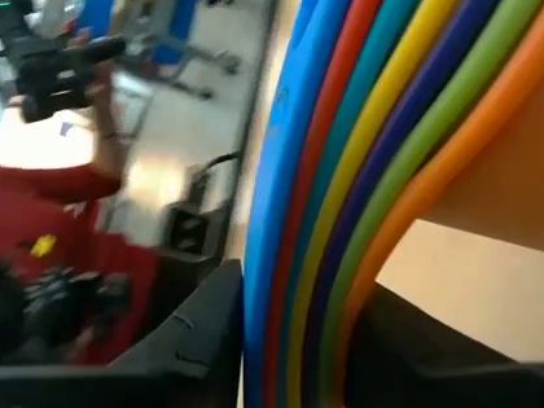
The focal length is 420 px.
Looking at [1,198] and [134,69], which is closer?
[1,198]

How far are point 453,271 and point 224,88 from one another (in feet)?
10.84

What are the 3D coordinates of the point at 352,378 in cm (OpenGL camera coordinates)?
(1.6, -3.4, -8.2)

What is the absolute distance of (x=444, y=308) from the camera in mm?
161

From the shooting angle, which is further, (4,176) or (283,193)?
(4,176)

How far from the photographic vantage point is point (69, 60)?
1.760ft

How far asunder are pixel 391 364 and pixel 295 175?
3.3 cm

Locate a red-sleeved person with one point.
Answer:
(5, 254)

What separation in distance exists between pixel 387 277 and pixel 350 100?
0.14 m

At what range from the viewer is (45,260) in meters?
0.69

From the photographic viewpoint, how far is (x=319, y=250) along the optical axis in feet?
0.23

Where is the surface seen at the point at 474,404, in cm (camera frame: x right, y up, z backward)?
(2.2, -2.2, -4.7)

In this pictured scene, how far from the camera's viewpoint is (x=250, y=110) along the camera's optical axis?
41.1 cm

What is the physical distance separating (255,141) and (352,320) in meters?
0.32

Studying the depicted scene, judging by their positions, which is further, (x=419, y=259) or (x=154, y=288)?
(x=154, y=288)

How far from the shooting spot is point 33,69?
505 millimetres

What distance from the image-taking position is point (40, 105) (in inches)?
20.32

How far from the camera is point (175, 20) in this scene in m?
3.15
